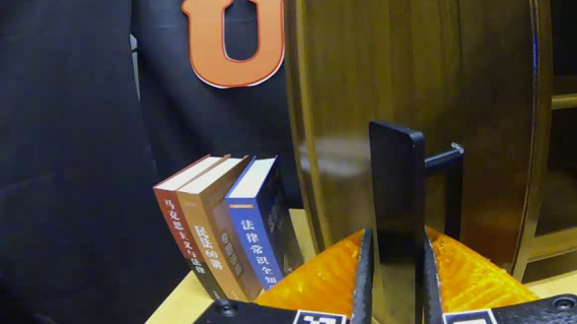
1. Tell me the distance from the camera to point (353, 3). In m, please. Digits only.
0.181
2. Tell me the distance from the viewpoint to point (142, 147). In m, please. Digits only.
0.811
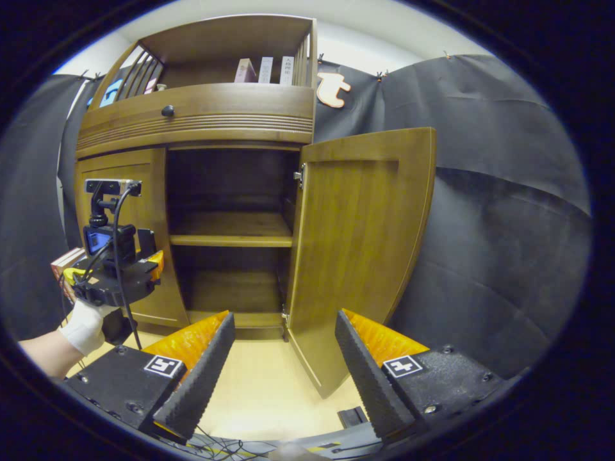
3. Tell me the distance from the camera to the round knob at (168, 111). In m, please. Digits only.
0.249
4. Tell me the distance from the viewpoint to point (396, 206). In m, please. Digits only.
0.174
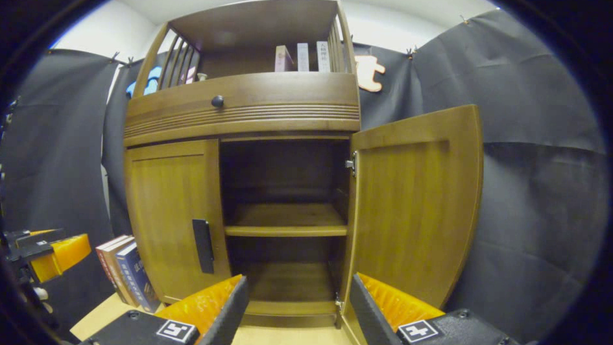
5. Tell me the distance from the camera to the black handle at (202, 246). In m, please. Digits only.
0.369
6. Tell me the distance from the viewpoint to the shelf at (285, 222). In m, please. Digits only.
0.474
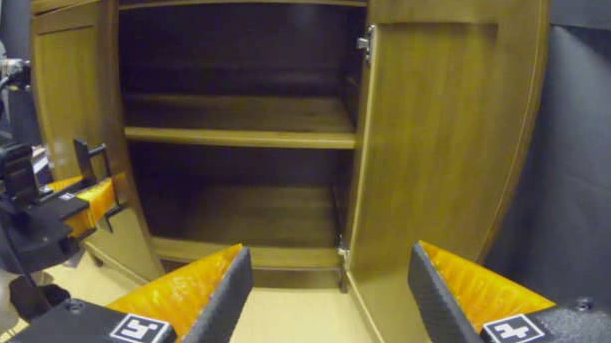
7. Tell me the distance from the camera to point (490, 79). In m, please. Digits only.
0.151
8. Tell me the distance from the viewpoint to point (407, 26). In m, please. Digits only.
0.262
